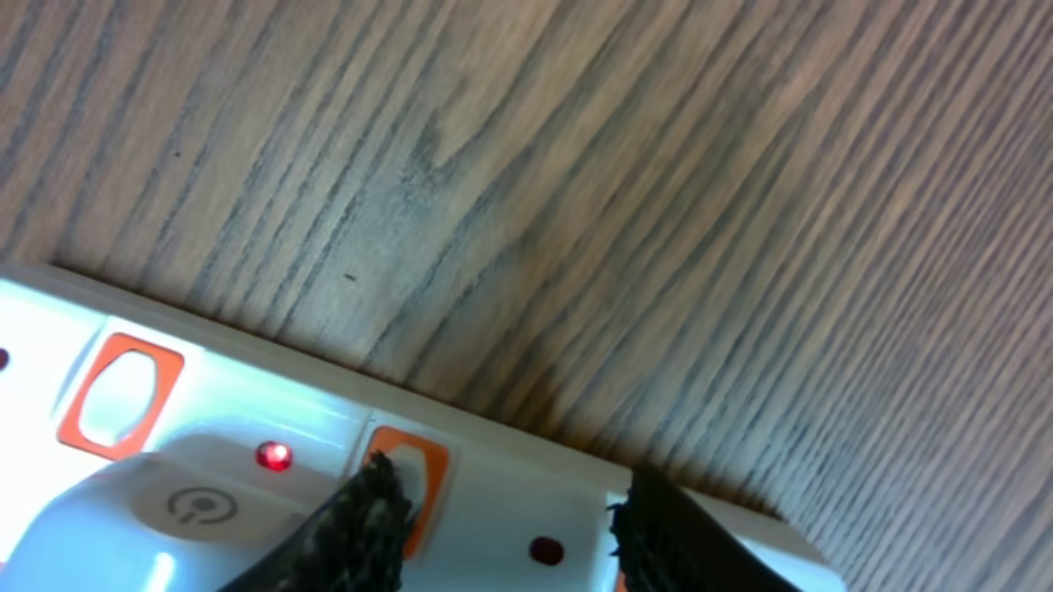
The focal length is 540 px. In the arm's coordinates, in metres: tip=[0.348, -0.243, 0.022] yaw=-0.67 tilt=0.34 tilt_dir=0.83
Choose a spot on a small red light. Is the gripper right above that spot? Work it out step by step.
Small red light: pixel (272, 453)
Going straight down, the gripper lands at: (519, 465)
Offset right in the image ≈ -0.047 m
Offset up in the image ≈ 0.004 m
Image right, in the arm's axes = (cos(yaw), sin(yaw)) = (cos(-0.67), sin(-0.67)) = (0.784, -0.621)
Image up, in the arm's axes = (-sin(yaw), cos(yaw)) = (0.621, 0.784)
Move = offset right × image right + offset up × image up = -0.047 × (0.784, -0.621) + 0.004 × (0.621, 0.784) = (-0.034, 0.032) m
New position = tip + move = (0.348, -0.243) + (-0.034, 0.032) = (0.314, -0.211) m
Length of the move = √((-0.034)² + 0.032²) = 0.047 m
Lined up (within 0.02 m)? 0.047 ≥ 0.02, so no
